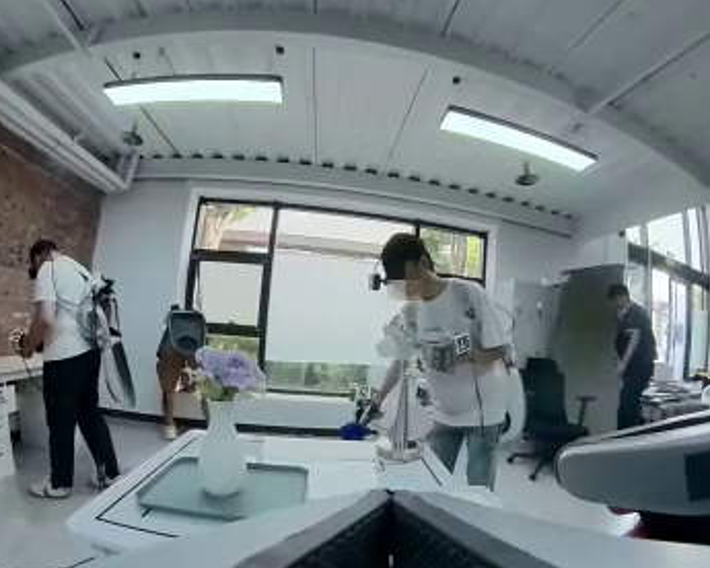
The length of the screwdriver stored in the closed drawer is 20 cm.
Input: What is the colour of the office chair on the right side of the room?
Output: Black
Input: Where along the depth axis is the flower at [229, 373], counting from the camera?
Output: about 0.55 m
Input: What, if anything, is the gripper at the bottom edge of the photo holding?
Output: The gripper does not appear to be holding anything.
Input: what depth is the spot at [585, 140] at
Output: about 2.11 m
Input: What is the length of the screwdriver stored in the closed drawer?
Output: The screwdriver is 20 cm long.
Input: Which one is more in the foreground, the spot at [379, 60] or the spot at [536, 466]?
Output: the spot at [379, 60]
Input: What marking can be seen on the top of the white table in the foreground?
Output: The table top is marked with thin dark lines.
